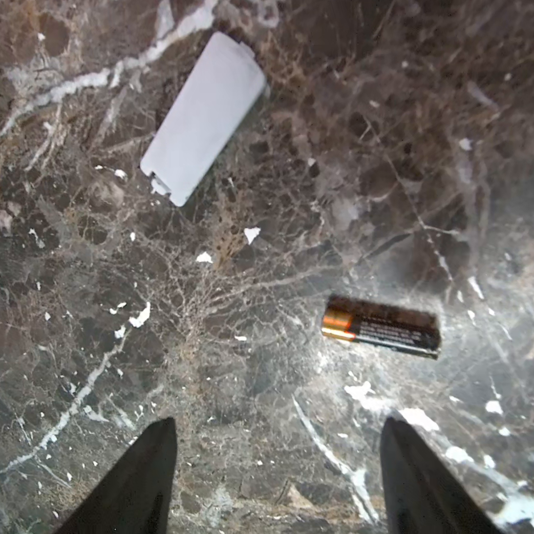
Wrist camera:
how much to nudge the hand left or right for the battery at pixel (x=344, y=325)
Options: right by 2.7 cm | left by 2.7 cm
right by 2.7 cm
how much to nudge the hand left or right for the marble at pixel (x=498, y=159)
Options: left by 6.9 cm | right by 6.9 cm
right by 6.9 cm
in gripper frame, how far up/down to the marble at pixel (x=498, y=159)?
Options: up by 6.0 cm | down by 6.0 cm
up by 6.0 cm
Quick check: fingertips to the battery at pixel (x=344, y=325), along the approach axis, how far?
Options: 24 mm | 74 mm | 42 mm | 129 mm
42 mm
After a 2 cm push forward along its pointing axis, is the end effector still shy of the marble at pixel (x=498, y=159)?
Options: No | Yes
Yes
